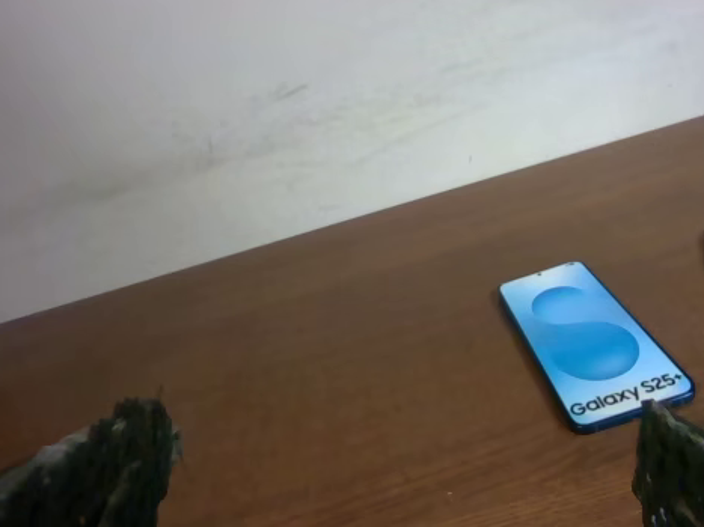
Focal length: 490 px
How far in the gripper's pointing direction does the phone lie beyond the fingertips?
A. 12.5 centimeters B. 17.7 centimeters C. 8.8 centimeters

B

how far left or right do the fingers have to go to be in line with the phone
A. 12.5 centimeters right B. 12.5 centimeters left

A

